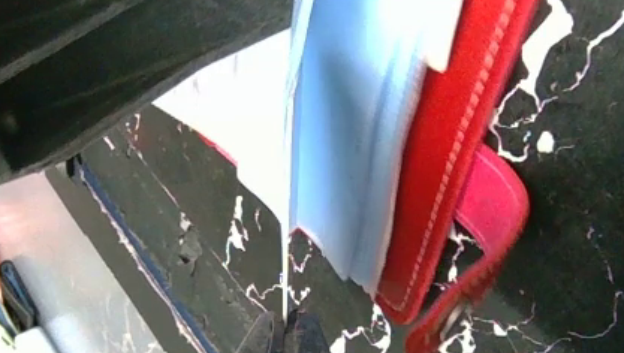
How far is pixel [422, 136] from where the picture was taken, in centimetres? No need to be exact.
15 cm

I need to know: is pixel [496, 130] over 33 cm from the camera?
no

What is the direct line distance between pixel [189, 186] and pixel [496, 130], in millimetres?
164 mm

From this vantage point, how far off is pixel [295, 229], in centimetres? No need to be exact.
22 cm

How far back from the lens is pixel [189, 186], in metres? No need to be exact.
0.28 m

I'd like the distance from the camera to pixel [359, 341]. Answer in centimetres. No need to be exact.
21 cm

